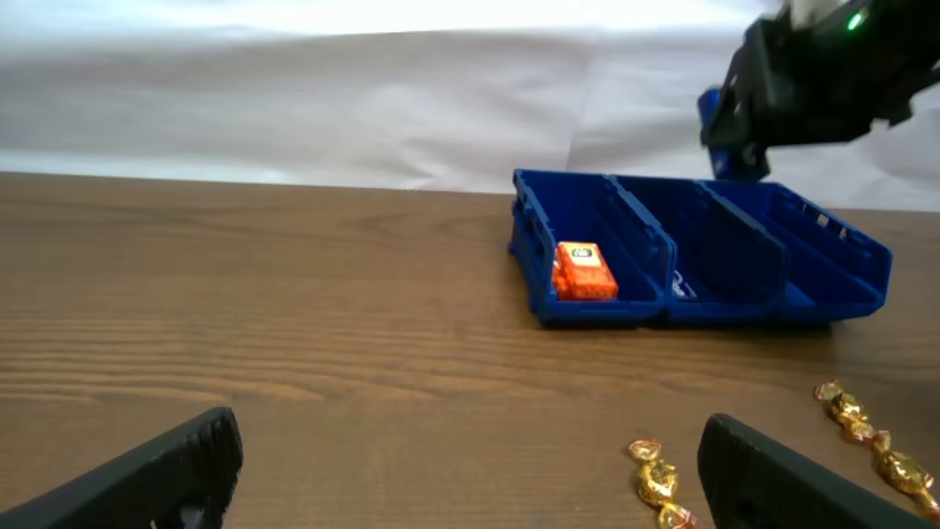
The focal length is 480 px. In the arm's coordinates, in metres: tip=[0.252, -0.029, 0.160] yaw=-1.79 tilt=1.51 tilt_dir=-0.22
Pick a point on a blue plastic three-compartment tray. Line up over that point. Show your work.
Blue plastic three-compartment tray: pixel (735, 300)
Where the gripper would land: below the picture
Offset right in the picture ≈ 0.244 m
Offset up in the picture ≈ 0.304 m
Picture right, in the arm's axes = (cos(yaw), sin(yaw)) = (cos(-1.79), sin(-1.79)) = (-0.217, -0.976)
Picture up, in the arm's axes = (-sin(yaw), cos(yaw)) = (0.976, -0.217)
Move = offset right × picture right + offset up × picture up = 0.244 × (-0.217, -0.976) + 0.304 × (0.976, -0.217) = (0.244, -0.304) m
Target = tip + move = (0.252, -0.029) + (0.244, -0.304) = (0.496, -0.333) m
Length of the move = √(0.244² + (-0.304)²) = 0.390 m
Lined up already (within 0.02 m)? 0.390 ≥ 0.02, so no
